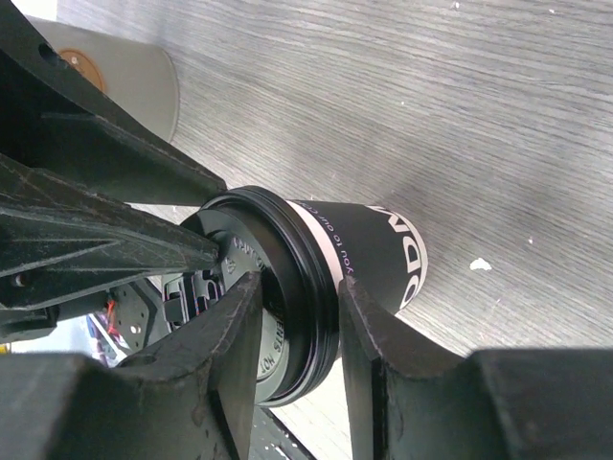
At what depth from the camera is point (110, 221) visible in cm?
13.5

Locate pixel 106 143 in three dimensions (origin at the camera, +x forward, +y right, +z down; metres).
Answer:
(0.153, -0.074, -0.032)

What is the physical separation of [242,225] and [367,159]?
4.86 inches

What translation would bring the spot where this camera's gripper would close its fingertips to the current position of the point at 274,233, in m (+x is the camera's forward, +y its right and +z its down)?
(0.000, -0.009, -0.019)

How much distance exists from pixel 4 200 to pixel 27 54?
0.053m

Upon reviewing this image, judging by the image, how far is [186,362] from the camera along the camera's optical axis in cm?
7.3

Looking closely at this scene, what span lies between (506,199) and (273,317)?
13.0 cm

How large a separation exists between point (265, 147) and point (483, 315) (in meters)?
0.184

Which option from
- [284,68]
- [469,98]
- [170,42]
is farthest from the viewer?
[170,42]

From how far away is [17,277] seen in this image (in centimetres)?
15.2

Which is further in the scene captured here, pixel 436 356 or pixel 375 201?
pixel 375 201

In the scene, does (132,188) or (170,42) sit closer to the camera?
(132,188)

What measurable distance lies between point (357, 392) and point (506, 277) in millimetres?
138

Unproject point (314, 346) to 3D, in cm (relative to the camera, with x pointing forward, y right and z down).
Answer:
(14.6, 0.3, 4.1)

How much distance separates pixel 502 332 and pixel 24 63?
22.8 cm

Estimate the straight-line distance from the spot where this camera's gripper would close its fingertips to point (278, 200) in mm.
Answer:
34

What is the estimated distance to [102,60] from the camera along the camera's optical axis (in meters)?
0.317

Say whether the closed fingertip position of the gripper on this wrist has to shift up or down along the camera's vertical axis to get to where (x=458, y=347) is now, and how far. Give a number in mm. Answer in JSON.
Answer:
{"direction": "down", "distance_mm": 44}

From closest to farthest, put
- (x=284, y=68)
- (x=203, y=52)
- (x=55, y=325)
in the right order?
(x=284, y=68) < (x=203, y=52) < (x=55, y=325)

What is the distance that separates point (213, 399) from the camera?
0.070m

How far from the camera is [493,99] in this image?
20.0 cm

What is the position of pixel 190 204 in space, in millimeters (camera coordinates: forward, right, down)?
(183, -51, -11)

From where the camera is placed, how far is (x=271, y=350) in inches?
5.81

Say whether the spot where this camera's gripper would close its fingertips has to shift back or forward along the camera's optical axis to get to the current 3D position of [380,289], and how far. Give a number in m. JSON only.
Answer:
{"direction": "forward", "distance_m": 0.030}

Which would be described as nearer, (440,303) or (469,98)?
(469,98)

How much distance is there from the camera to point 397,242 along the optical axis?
0.653 ft

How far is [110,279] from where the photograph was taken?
161 mm
